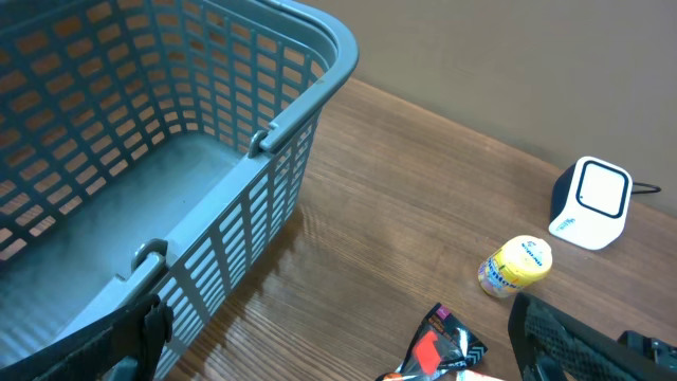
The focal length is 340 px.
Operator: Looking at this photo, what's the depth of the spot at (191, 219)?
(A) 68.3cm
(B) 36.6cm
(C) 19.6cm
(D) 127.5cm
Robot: C
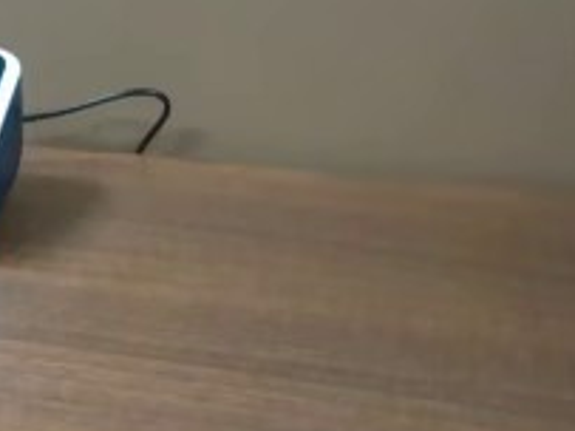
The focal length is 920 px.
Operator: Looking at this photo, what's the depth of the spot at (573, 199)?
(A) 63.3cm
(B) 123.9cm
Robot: A
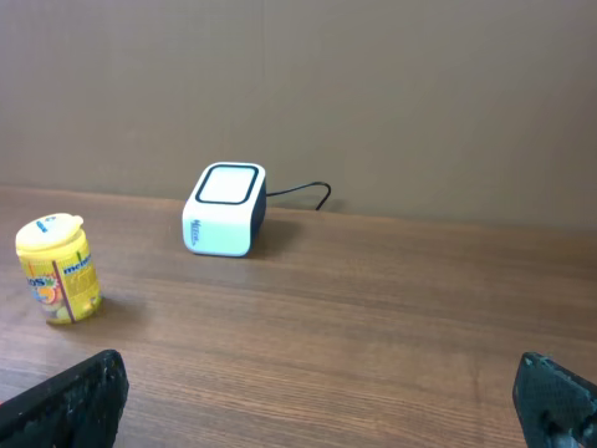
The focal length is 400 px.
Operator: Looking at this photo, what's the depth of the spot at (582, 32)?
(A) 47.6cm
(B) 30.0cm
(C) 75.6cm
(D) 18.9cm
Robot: A
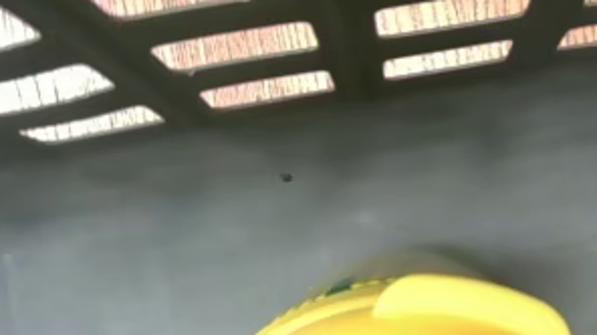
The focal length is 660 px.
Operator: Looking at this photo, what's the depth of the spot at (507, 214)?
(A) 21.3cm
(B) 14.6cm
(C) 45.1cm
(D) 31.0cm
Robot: B
